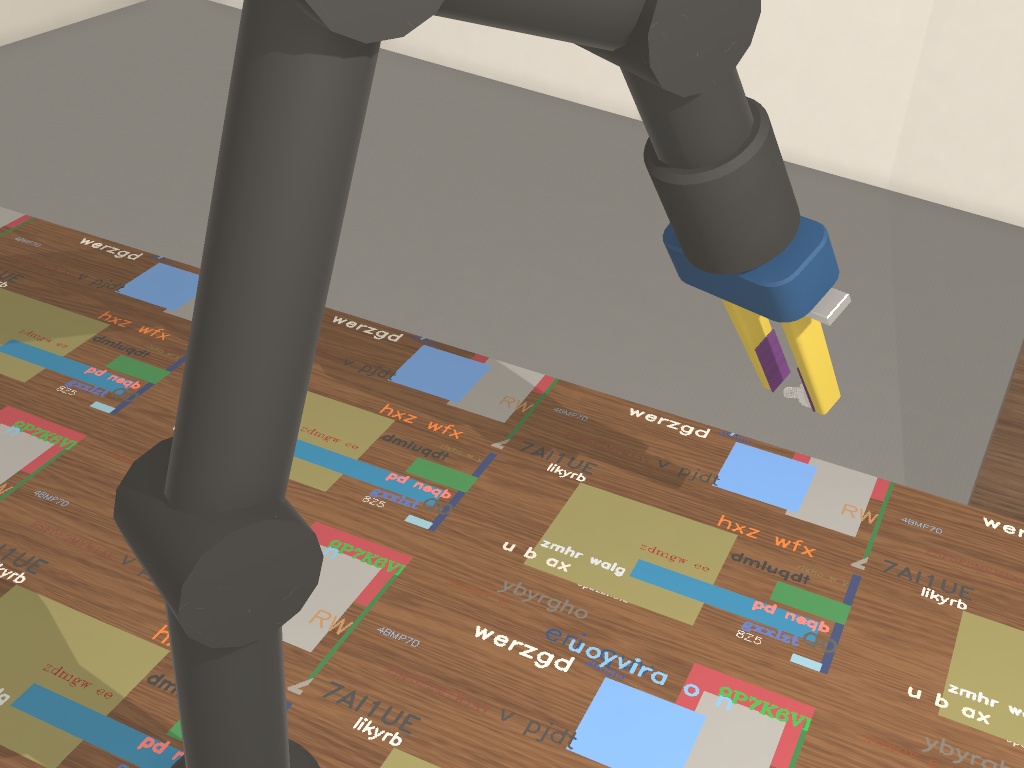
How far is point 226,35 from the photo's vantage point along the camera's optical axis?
4.020 meters

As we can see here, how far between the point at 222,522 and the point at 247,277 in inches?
3.57

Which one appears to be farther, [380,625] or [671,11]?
[380,625]

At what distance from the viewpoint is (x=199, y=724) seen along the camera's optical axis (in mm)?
504

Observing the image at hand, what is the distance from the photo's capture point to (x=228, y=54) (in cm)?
387.9

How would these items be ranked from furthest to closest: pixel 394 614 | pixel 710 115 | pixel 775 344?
pixel 394 614 > pixel 775 344 > pixel 710 115

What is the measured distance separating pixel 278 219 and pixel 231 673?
19.0cm

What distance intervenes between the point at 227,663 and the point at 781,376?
33.6 cm

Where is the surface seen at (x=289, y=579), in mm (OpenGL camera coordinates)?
(-82, -72, -464)

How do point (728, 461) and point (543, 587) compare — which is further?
point (728, 461)

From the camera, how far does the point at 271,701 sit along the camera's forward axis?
1.671 ft

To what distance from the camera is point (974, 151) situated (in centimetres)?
317.6

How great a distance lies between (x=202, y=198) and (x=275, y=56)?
2.786 meters

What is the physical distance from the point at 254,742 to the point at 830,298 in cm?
31.7

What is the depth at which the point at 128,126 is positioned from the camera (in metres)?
3.382

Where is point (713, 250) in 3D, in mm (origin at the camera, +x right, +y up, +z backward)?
(89, 59, -556)

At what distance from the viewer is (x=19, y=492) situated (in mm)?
770

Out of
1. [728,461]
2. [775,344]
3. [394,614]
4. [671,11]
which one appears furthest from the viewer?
[728,461]

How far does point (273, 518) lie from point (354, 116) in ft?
0.477

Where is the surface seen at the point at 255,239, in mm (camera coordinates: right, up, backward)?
(-82, 46, -400)

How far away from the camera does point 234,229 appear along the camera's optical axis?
1.317ft

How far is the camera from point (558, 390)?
89.8 centimetres
